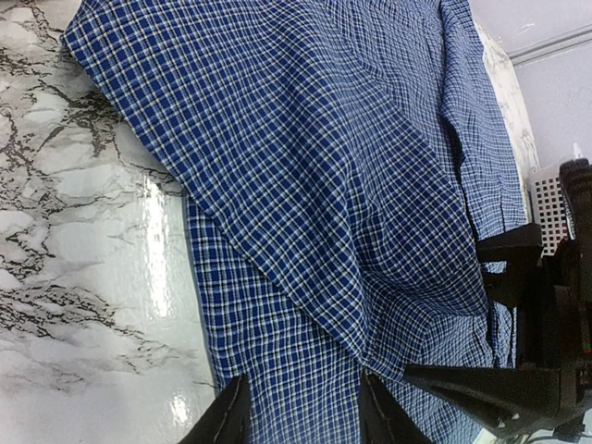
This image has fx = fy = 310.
1. Q: how far are the fingertips from the plaid cloth at (329, 131)? No need to be exact. Reply in plain English.
The straight-line distance between the gripper tips and the plaid cloth at (329, 131) is 11 centimetres.
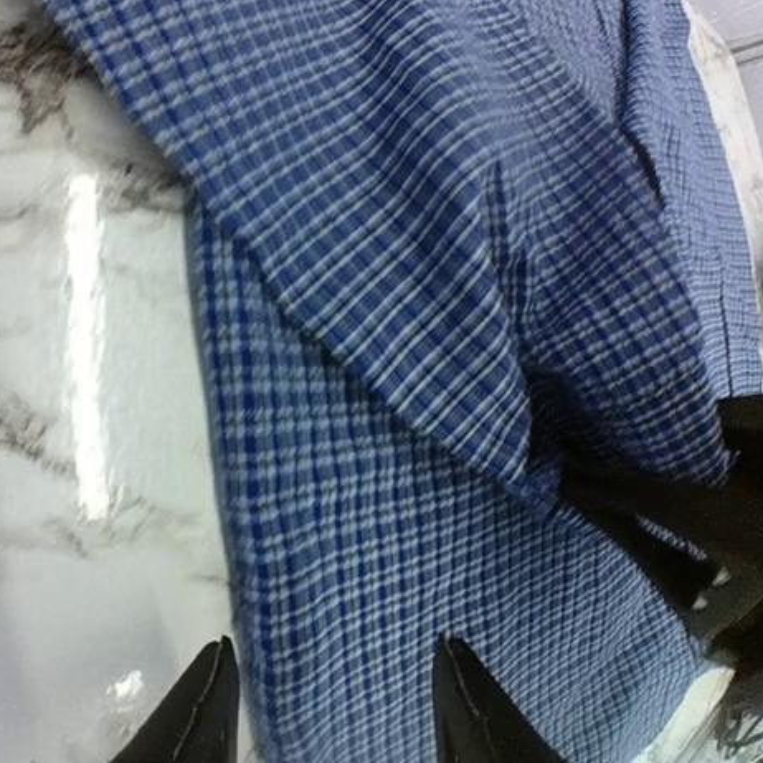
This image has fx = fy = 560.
2. Q: how far are the fingertips from the plaid cloth at (473, 258)? No need to be exact. Reply in plain English.
The straight-line distance between the gripper tips and the plaid cloth at (473, 258) is 10 centimetres.
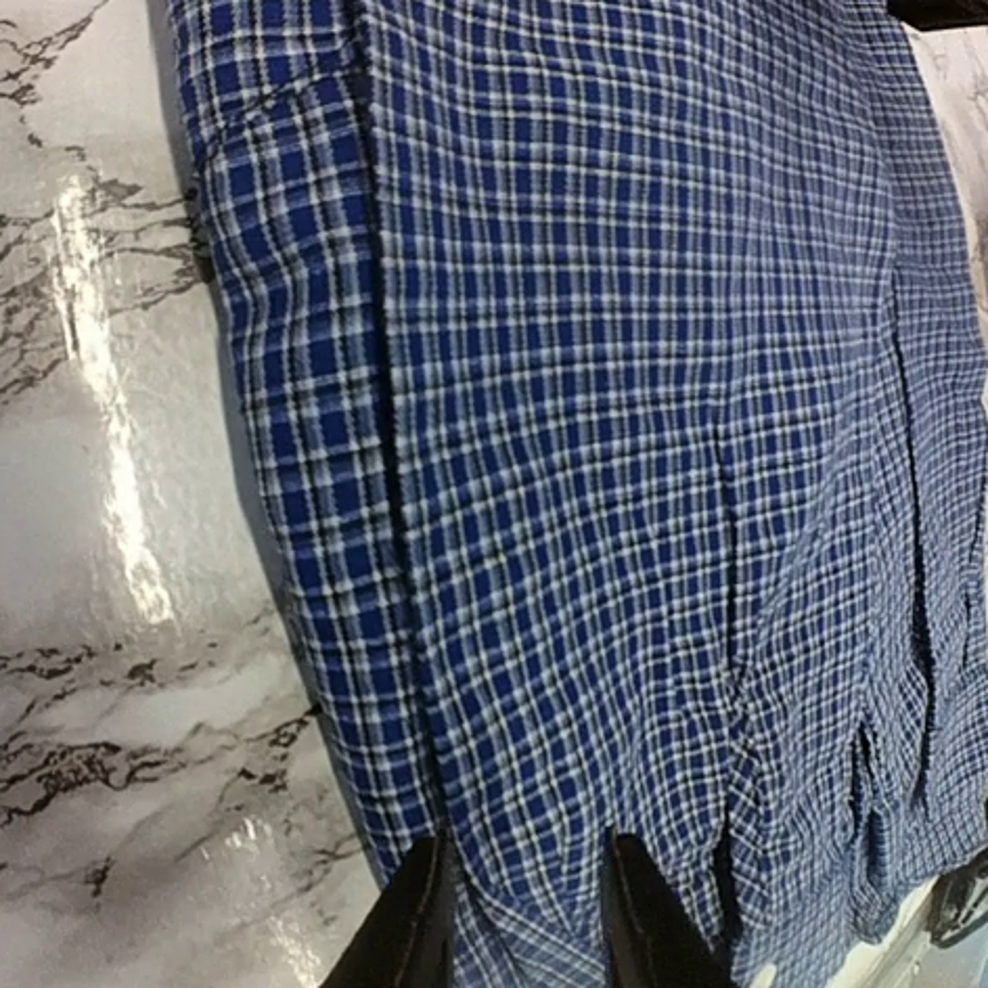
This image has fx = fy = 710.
3. Q: how far are the fingertips from the plaid cloth at (595, 271)? No need to be exact. Reply in plain English.
The straight-line distance between the gripper tips and the plaid cloth at (595, 271) is 10 centimetres.
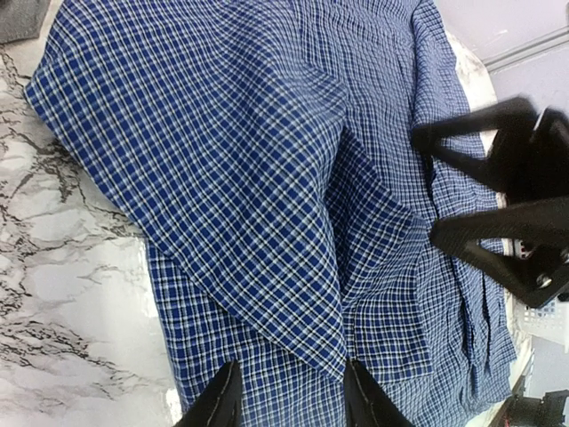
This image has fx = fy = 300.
4. Q: how far are the fingertips from the plaid cloth at (244, 126)? No need to be exact. Reply in plain English.
The straight-line distance between the gripper tips and the plaid cloth at (244, 126) is 11 centimetres.
